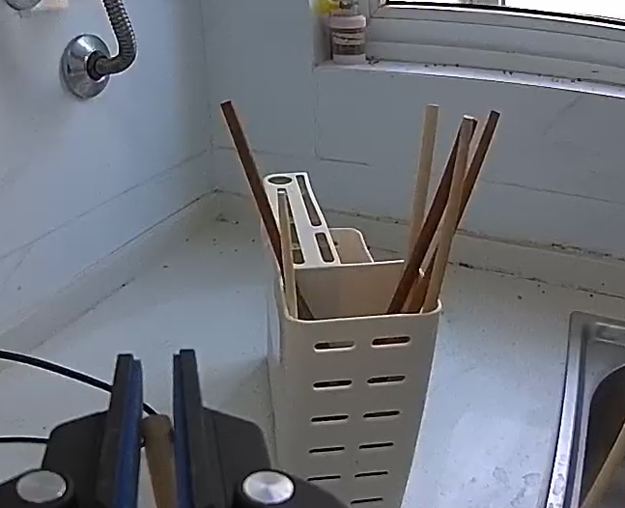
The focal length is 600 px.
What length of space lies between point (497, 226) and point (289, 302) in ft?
1.450

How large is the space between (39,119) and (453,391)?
44.3cm

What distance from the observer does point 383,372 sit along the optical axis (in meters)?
0.294

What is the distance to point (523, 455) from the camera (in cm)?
41.8

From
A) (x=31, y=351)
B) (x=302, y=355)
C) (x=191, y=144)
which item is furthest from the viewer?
(x=191, y=144)

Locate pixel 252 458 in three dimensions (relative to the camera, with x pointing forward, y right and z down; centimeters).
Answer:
(9.1, -0.8, 3.3)

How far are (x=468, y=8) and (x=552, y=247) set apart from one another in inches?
11.55

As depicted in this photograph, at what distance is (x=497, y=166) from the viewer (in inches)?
25.26

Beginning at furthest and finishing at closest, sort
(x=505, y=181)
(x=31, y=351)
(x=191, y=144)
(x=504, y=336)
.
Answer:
(x=191, y=144), (x=505, y=181), (x=504, y=336), (x=31, y=351)

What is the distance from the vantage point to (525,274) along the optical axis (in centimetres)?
66.4

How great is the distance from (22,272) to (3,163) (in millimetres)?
109

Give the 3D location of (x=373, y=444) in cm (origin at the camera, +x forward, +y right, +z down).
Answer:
(31.9, 3.7, 10.5)

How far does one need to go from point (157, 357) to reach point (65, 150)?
0.221 m

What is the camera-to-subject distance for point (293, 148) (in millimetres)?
735

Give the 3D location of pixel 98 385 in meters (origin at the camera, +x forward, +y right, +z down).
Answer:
(0.482, -0.182, 0.117)

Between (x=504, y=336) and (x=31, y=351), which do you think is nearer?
(x=31, y=351)

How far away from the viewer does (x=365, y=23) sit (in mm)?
668

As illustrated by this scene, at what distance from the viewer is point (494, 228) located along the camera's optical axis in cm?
67.3

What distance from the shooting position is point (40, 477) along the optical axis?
0.076 meters

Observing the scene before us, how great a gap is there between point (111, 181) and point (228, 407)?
0.940 feet

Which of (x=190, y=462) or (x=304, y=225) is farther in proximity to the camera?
(x=304, y=225)

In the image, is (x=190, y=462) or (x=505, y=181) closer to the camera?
(x=190, y=462)

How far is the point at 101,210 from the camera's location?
603mm
